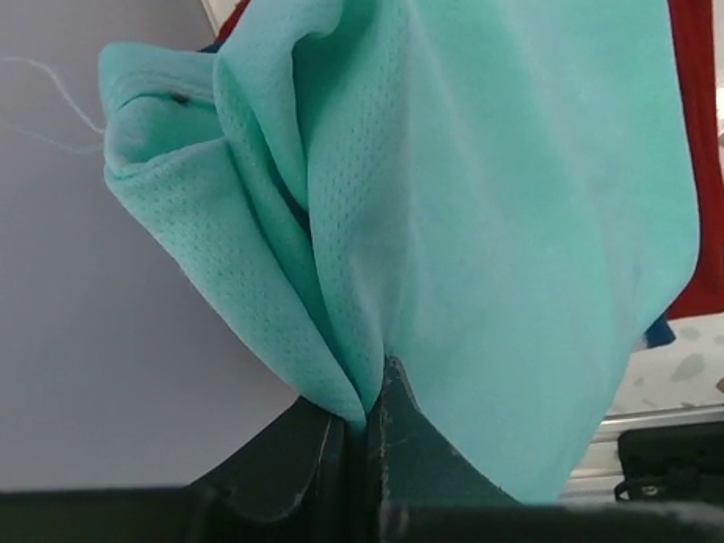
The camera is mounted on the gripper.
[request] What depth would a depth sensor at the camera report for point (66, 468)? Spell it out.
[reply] twenty-five centimetres
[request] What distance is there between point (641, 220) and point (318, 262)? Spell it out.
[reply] twenty centimetres
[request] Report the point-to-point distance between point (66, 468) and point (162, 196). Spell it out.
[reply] twenty centimetres
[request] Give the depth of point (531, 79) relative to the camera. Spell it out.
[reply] twenty-two centimetres
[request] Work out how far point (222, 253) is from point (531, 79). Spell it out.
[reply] sixteen centimetres
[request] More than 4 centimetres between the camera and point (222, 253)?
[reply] yes
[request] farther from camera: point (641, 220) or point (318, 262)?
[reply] point (641, 220)
